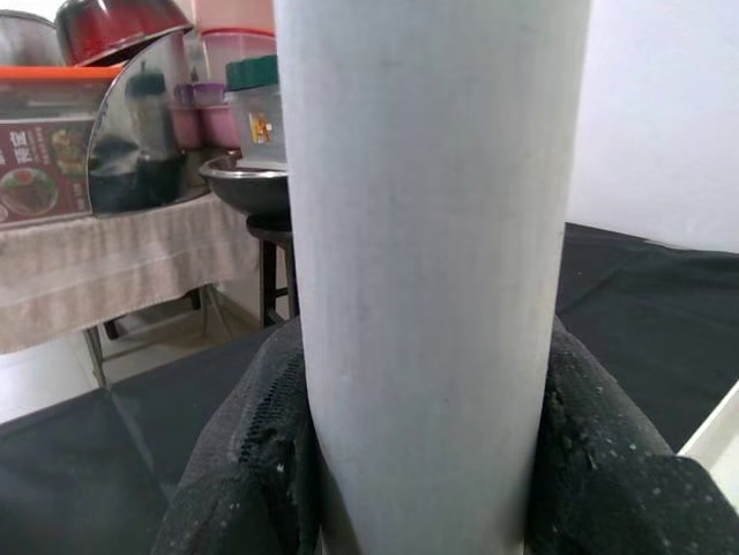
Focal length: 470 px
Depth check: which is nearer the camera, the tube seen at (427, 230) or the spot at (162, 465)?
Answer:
Comparing the tube seen at (427, 230) with the spot at (162, 465), the nearer to the camera is the tube seen at (427, 230).
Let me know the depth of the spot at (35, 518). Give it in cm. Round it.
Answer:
The distance between the lens and the spot at (35, 518) is 27cm.
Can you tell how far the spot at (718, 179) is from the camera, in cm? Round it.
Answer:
Along the camera's viewing axis, the spot at (718, 179) is 54cm out.
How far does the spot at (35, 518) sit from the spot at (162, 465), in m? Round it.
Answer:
Going straight from the spot at (162, 465) to the spot at (35, 518) covers 0.07m.
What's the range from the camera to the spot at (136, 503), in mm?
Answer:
From the lens, the spot at (136, 503) is about 281mm away.
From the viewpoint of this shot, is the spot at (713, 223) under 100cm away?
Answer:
yes
